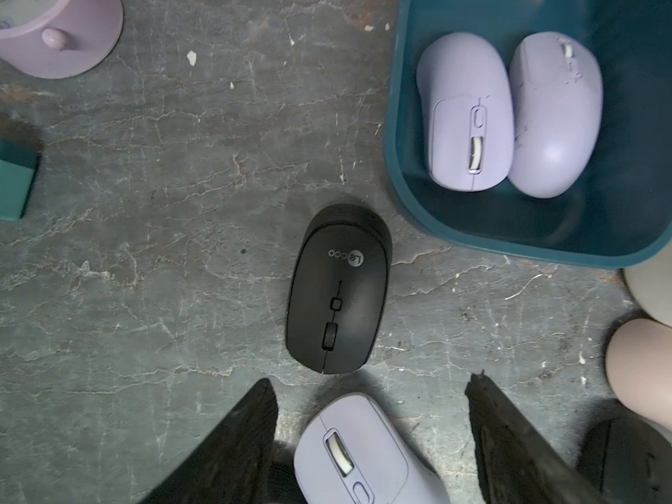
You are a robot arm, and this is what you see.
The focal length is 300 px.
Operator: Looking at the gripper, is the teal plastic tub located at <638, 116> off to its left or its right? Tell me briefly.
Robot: Easy: right.
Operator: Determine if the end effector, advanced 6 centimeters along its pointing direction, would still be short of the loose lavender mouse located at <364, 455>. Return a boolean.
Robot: false
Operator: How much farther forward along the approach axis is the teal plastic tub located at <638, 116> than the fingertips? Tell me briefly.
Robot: That'd be 13 centimeters.
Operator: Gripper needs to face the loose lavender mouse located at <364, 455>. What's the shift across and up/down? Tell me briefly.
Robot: Slide 1 centimeter to the left and 9 centimeters down.
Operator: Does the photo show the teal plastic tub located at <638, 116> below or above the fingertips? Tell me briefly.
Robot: The teal plastic tub located at <638, 116> appears above the fingertips in the photo.
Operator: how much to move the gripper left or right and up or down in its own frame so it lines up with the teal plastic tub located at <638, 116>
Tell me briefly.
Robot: Go 17 centimeters right and 6 centimeters up.
